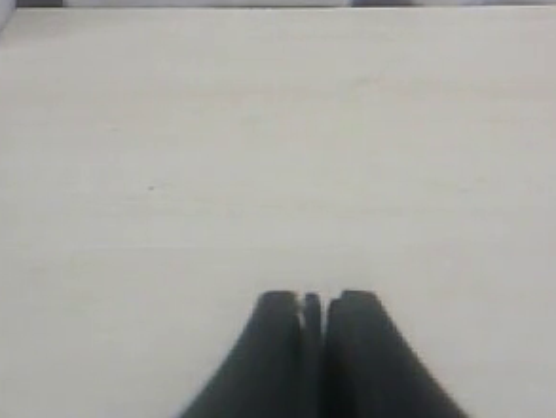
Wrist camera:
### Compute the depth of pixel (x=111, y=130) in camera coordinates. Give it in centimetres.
54.2

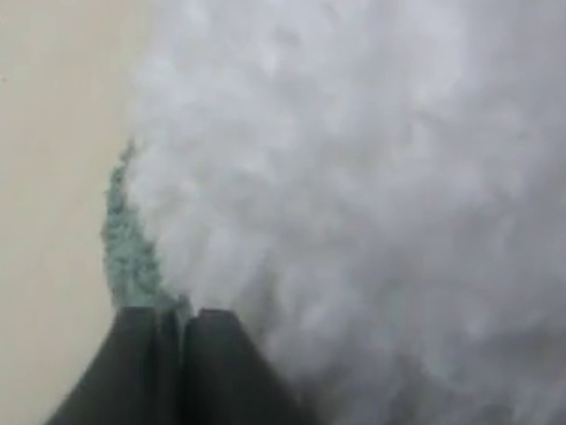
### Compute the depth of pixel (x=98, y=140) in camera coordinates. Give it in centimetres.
35.8

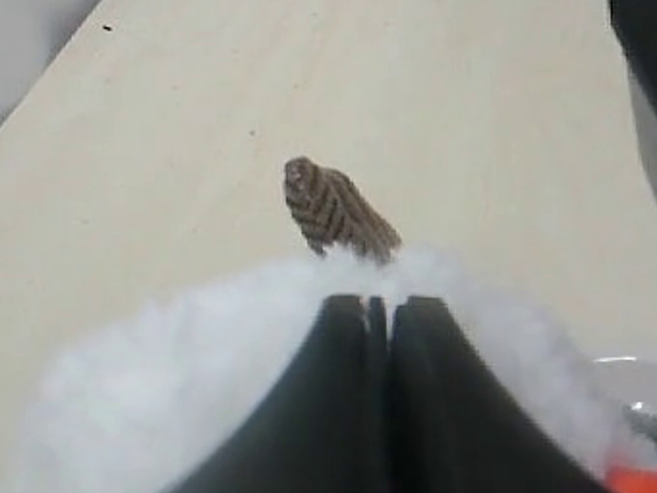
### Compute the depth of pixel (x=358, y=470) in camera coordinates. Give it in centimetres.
7.8

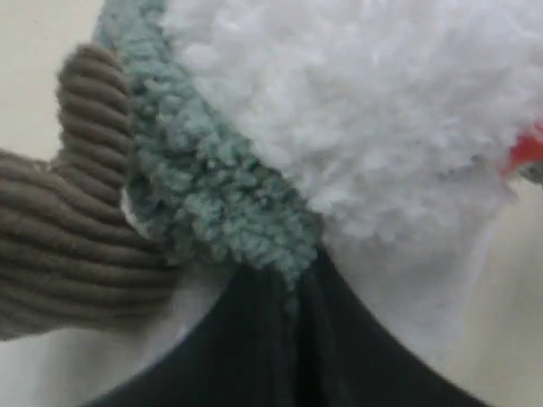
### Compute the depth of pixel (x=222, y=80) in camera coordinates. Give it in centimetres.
10.1

